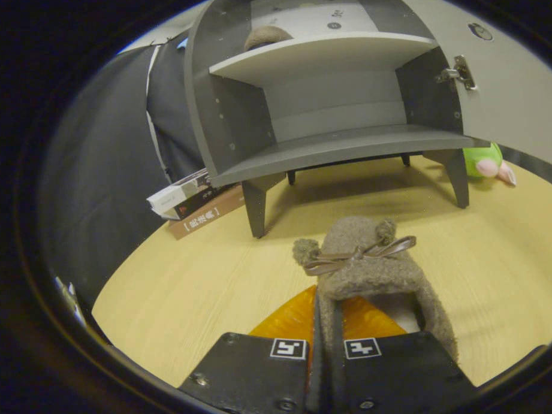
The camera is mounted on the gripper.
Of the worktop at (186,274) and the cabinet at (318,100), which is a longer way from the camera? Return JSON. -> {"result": "cabinet"}
